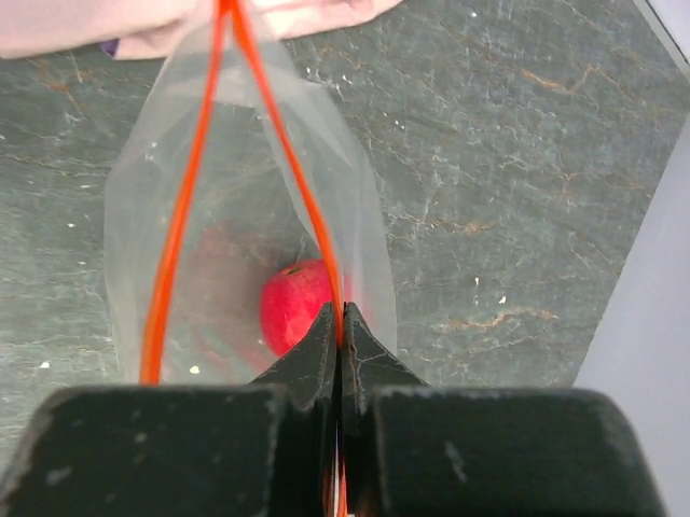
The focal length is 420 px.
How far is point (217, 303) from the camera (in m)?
0.325
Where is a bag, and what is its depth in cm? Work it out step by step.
Location: (252, 225)
Edges: (106, 208), (372, 173)
Size in the image = sqrt((372 - 106)**2 + (208 - 173)**2) = 268 px
Real size ~ 20.7 cm
Distance from the camera = focal length * real size / size in the image = 420 * 20.7 / 268 = 32.4 cm
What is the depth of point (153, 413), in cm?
3.3
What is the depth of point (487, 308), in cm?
45.5
